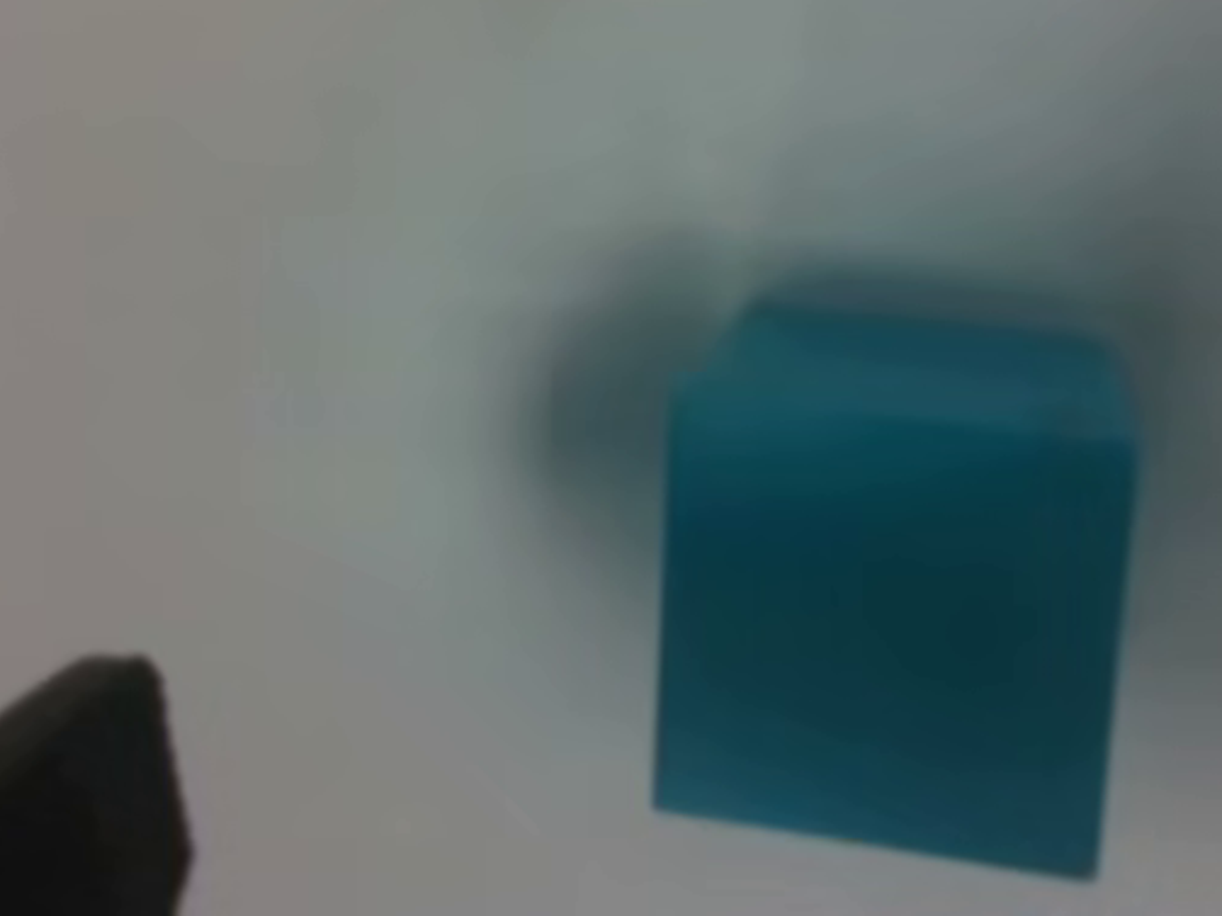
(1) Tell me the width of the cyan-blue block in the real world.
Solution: 0.039 meters
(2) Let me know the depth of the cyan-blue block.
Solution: 0.126 meters
